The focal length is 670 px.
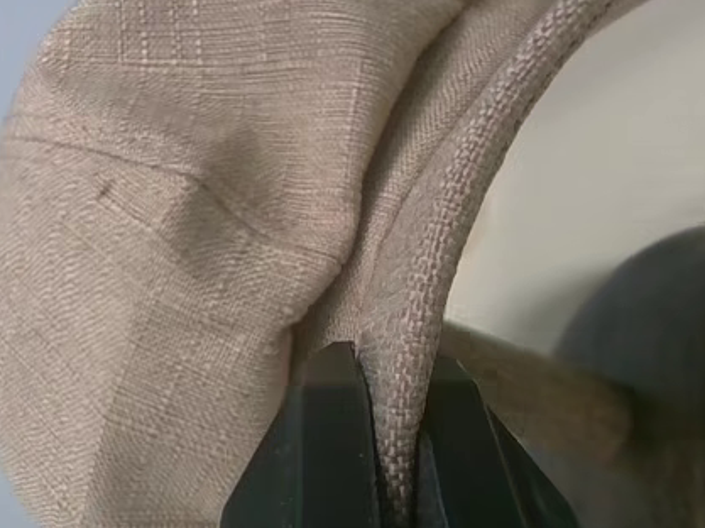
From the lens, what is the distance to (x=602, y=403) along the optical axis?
0.792 feet

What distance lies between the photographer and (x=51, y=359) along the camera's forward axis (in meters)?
0.114

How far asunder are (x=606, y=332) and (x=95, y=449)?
8.89 inches

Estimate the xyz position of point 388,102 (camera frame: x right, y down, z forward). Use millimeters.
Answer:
(6, -28, 121)

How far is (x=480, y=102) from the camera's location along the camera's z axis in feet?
0.263

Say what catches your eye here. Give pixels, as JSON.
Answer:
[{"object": "lighter wooden post", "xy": [536, 393]}]

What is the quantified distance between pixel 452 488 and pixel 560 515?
0.011 meters

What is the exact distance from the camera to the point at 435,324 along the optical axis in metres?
0.074

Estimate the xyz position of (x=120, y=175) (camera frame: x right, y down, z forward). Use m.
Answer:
(-0.038, -0.015, 0.109)

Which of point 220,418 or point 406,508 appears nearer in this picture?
point 406,508

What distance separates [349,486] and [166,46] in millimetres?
88

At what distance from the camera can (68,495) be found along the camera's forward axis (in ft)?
0.360

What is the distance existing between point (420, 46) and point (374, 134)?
0.021 m

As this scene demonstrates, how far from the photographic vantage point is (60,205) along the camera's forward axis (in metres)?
0.113

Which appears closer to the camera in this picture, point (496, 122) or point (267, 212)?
point (496, 122)

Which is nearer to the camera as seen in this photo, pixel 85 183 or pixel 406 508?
pixel 406 508

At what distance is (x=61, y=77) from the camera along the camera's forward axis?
116 millimetres

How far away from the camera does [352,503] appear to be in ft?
0.198
